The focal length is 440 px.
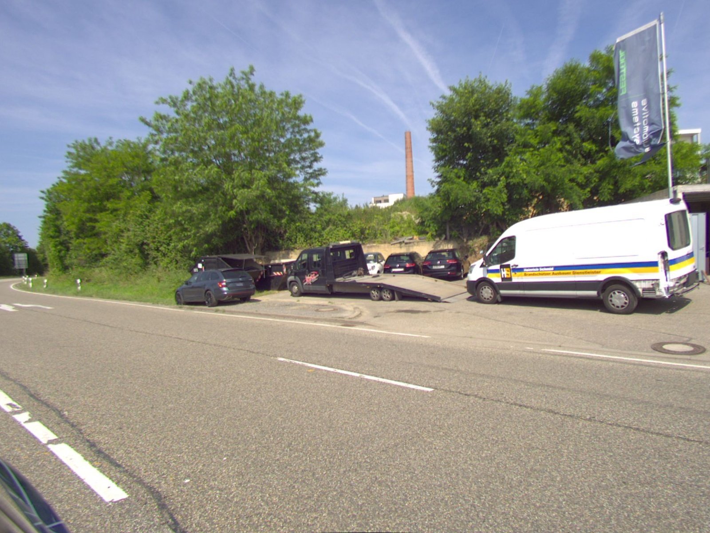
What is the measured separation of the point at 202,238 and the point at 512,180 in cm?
1760

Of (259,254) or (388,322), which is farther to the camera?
(259,254)

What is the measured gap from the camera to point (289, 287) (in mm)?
20004

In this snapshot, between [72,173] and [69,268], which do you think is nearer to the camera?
[72,173]

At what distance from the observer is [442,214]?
78.2 ft

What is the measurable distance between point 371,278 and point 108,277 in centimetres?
2332

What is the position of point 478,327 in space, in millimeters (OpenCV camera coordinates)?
(2876, 1369, 10201)

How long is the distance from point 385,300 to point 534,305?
17.9 ft

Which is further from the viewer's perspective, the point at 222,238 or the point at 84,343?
the point at 222,238

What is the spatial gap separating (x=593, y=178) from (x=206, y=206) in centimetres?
1984

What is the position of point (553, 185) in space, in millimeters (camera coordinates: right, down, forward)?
(9923, -3903, 21749)

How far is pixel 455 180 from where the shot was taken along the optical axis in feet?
75.5

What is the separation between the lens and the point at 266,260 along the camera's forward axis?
27371mm

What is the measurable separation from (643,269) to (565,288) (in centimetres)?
183

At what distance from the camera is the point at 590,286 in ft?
34.8

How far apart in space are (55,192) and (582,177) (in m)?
41.0

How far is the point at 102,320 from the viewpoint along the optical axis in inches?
574

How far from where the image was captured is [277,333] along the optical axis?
10.4 metres

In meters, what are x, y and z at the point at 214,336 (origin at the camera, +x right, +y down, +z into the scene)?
(-3.23, 1.57, 10.32)

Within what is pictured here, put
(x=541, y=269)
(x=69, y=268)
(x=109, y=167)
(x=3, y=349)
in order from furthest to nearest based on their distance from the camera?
1. (x=69, y=268)
2. (x=109, y=167)
3. (x=541, y=269)
4. (x=3, y=349)

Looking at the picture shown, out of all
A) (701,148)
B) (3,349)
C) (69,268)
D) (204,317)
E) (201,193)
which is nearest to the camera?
(3,349)

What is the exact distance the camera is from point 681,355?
23.0 feet

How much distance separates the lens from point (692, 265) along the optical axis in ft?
32.1
